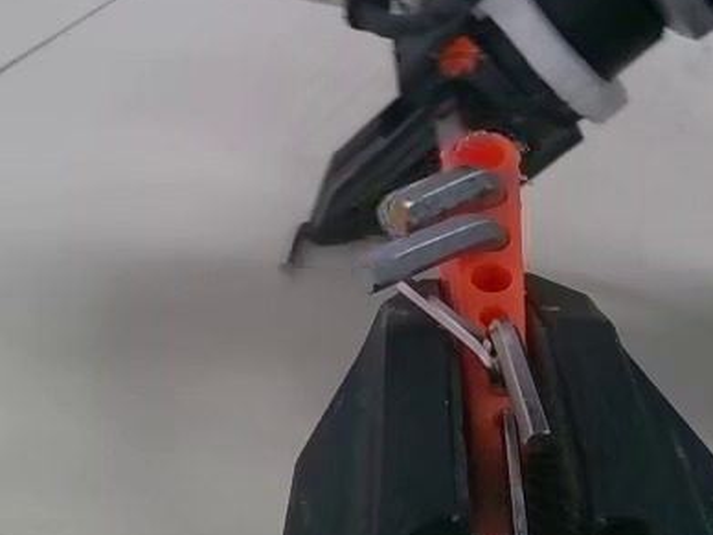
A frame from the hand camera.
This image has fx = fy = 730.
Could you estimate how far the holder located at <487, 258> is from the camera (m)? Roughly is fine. 0.08
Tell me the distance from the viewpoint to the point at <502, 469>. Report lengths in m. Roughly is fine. 0.07
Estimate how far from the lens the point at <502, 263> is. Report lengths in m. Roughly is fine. 0.08
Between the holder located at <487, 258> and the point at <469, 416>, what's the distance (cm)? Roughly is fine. 2
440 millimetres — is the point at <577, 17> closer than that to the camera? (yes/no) yes
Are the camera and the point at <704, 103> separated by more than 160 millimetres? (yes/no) yes
